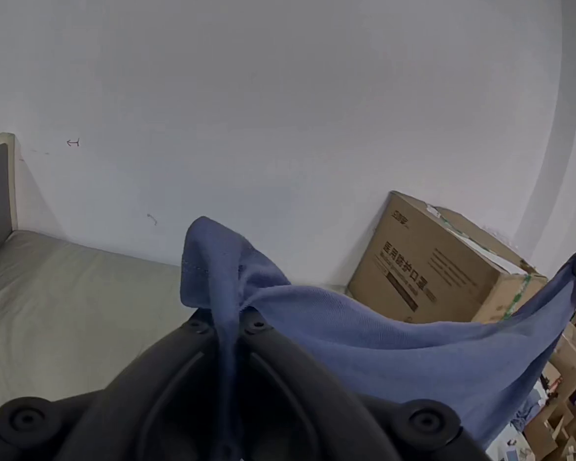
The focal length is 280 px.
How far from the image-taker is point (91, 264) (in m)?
0.82

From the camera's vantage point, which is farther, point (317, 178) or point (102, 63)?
point (317, 178)

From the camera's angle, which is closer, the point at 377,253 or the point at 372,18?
the point at 372,18

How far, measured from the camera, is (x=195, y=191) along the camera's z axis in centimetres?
92.9

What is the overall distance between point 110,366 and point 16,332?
27.4cm

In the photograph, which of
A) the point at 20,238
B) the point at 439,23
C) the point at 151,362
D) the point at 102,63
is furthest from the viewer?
the point at 439,23

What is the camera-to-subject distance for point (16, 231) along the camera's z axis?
736mm

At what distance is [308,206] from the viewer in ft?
3.55

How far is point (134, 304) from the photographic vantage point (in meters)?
0.76

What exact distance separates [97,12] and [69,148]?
1.577 ft

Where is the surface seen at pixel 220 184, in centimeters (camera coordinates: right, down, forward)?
(-23.5, -15.9, 94.1)

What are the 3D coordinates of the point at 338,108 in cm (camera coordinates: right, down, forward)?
(19.4, -42.3, 92.5)

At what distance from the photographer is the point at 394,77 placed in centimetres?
92.1

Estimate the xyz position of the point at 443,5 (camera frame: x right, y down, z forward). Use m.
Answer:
(0.726, -0.882, 0.818)

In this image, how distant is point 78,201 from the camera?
0.82 metres

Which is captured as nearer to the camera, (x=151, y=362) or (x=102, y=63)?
(x=151, y=362)

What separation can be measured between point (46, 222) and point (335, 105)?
3.927 feet

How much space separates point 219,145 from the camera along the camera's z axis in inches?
34.46

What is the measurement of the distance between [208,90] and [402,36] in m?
0.77

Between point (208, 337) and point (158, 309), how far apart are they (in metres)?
0.82

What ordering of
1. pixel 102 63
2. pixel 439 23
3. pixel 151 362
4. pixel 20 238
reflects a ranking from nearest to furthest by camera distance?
pixel 151 362
pixel 102 63
pixel 20 238
pixel 439 23

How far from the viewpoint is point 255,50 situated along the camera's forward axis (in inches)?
29.86

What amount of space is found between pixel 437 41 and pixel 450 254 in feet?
2.74
